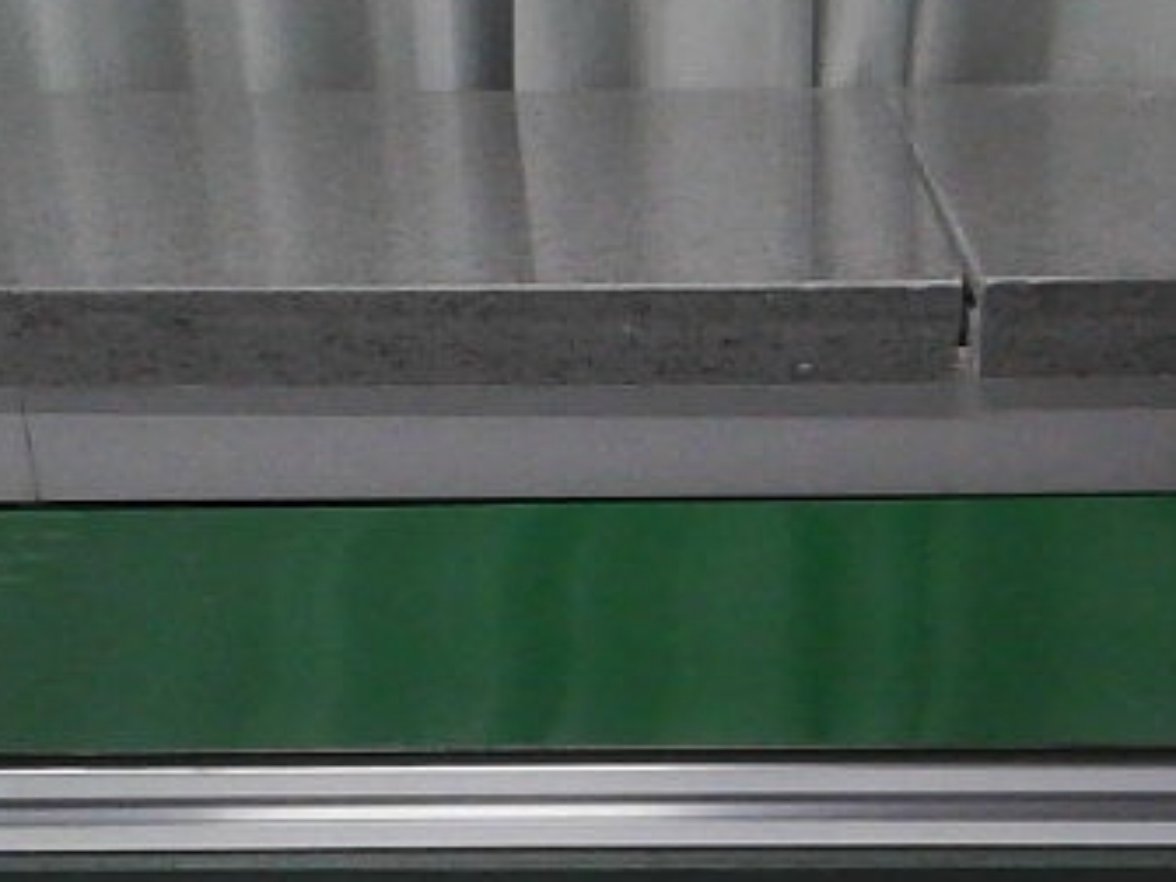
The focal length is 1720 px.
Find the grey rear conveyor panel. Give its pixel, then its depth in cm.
(260, 446), 68.9 cm
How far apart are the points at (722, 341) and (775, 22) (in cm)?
64.1
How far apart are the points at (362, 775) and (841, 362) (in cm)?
33.9
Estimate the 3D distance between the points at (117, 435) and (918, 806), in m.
0.446
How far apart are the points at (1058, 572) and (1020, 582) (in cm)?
1.3
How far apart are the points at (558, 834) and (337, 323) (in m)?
0.341
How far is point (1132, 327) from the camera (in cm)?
63.8
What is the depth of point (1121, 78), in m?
1.237
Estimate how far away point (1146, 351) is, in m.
0.642
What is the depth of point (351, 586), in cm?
44.6
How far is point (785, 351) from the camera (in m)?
0.648
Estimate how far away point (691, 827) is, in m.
0.369
